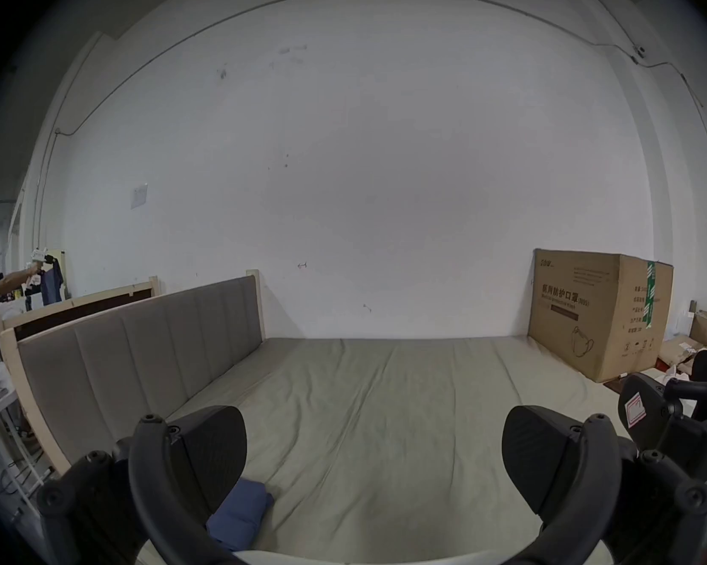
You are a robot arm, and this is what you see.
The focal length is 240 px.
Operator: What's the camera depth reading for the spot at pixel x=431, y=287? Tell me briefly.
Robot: The spot at pixel x=431, y=287 sits about 45.8 inches away.
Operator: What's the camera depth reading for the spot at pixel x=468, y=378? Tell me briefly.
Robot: 29.7 inches from the camera.
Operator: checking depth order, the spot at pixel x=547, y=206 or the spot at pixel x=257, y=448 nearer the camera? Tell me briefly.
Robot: The spot at pixel x=257, y=448 is closest.
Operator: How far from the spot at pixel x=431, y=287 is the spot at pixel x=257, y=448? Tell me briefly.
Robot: Around 39.8 inches, point to point.
